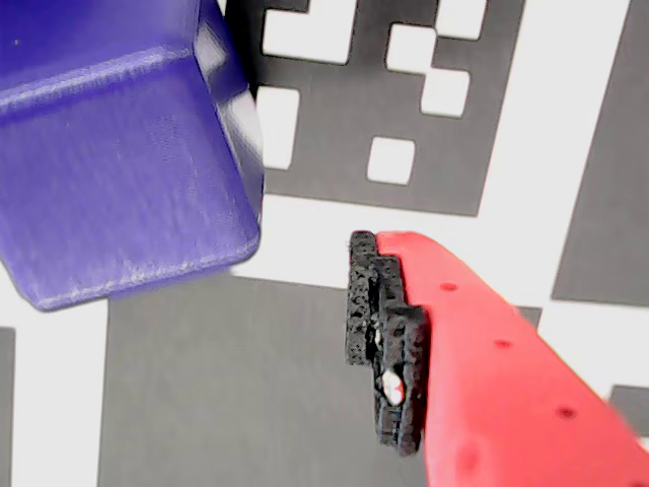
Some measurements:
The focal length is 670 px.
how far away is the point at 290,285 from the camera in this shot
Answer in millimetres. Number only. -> 245
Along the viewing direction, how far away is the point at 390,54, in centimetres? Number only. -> 21.3
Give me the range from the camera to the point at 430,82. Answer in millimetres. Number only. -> 217
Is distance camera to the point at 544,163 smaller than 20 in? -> yep
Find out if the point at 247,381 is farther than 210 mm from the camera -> yep
